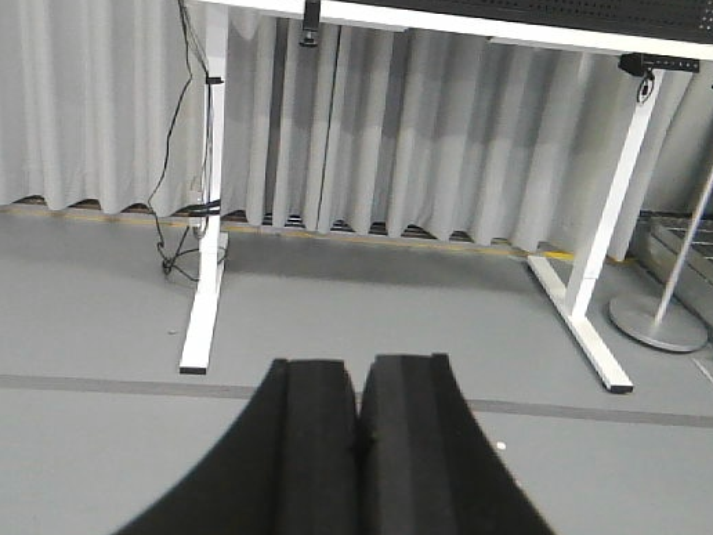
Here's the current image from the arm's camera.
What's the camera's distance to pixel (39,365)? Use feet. 5.0
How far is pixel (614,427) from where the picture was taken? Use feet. 5.2
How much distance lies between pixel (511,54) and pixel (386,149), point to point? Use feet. 1.5
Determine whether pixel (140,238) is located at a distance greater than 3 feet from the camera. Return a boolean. True
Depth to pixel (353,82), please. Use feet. 6.6
